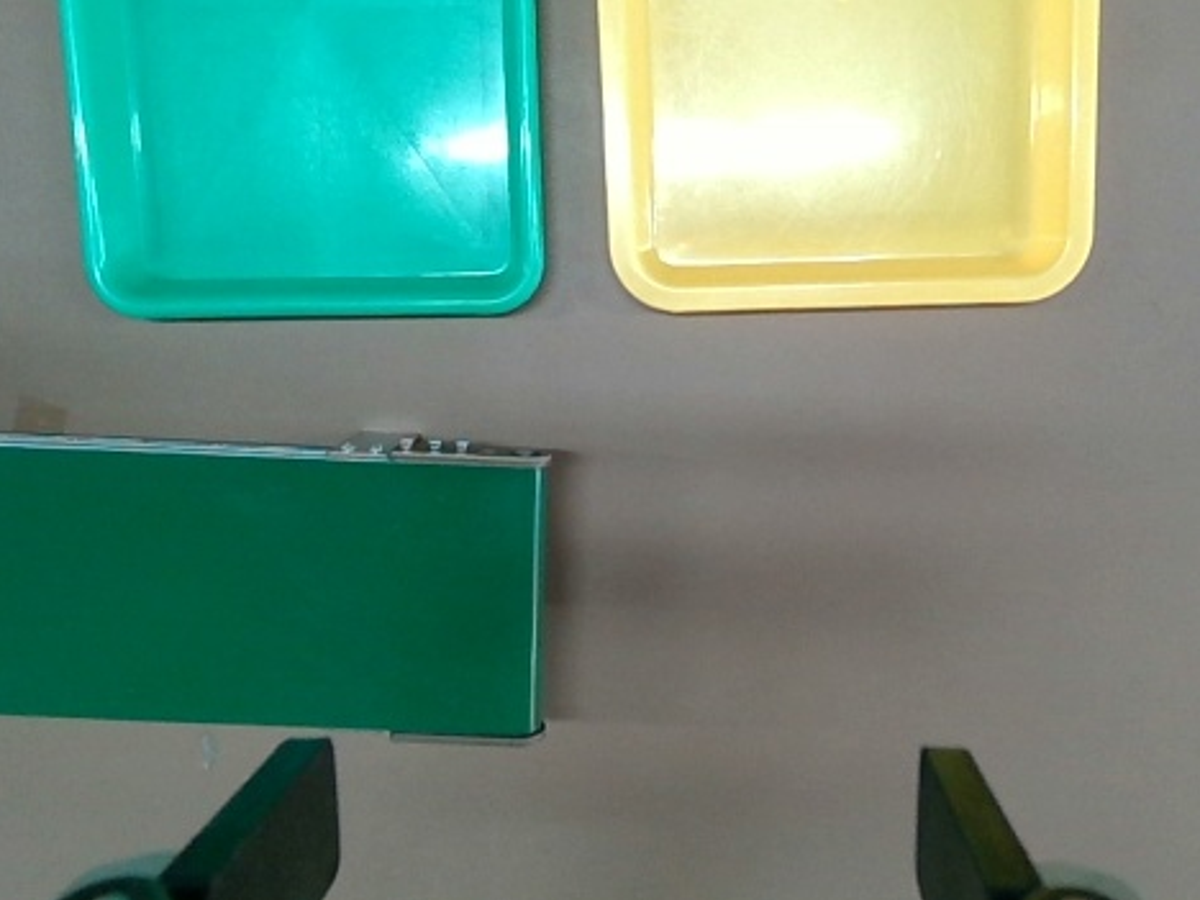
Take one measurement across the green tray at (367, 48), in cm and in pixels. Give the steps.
Real size ≈ 25.0 cm
Opposite edges: (67, 58), (533, 44)
Size in pixels = √((533 − 67)² + (58 − 44)²) = 466 px
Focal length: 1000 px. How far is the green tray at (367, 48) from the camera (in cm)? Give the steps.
Depth = focal length × real size ÷ size in pixels = 1000 × 25.0 ÷ 466 = 53.6 cm
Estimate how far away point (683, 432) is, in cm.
58.1
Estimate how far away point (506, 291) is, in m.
0.550
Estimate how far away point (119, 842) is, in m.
0.617
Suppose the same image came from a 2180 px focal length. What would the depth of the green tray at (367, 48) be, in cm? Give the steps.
Depth = focal length × real size ÷ size in pixels = 2180 × 25.0 ÷ 466 = 117.0 cm
